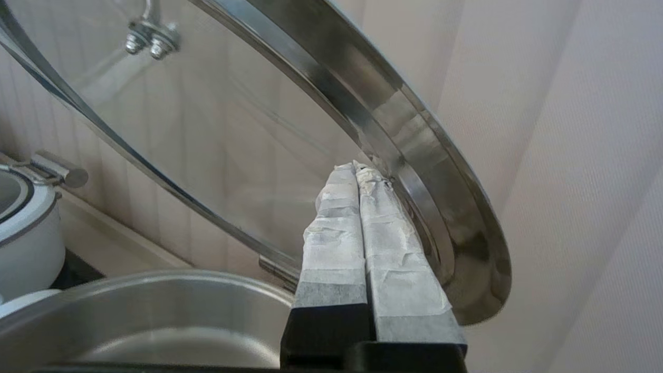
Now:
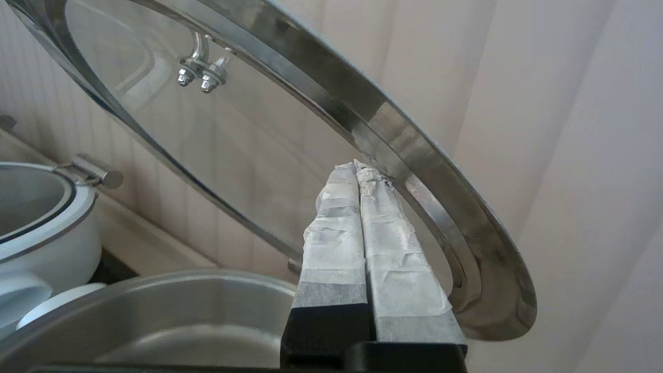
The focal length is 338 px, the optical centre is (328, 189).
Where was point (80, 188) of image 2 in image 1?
[39, 188]
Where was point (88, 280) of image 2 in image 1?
[50, 284]
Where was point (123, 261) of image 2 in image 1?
[89, 264]
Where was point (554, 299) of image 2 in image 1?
[528, 290]
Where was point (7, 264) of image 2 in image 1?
out of view
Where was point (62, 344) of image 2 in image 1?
[8, 356]
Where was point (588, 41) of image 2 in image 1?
[556, 24]
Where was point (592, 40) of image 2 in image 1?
[560, 22]
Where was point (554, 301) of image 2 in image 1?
[528, 291]
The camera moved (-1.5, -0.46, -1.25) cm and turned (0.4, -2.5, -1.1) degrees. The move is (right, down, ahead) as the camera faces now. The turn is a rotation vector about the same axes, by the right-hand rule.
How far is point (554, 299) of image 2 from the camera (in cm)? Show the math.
Match in image 1: (528, 290)
Lens distortion: small
Without the rotation = (528, 290) rotated by (-0.4, 2.5, 1.1) degrees = (547, 299)
Shift in x = 547 - 554 = -7 px, too small to triangulate
Depth ≈ 28.3 cm
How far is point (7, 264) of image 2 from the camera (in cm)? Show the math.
Match in image 1: out of view, so can't triangulate
Depth ≈ 36.0 cm
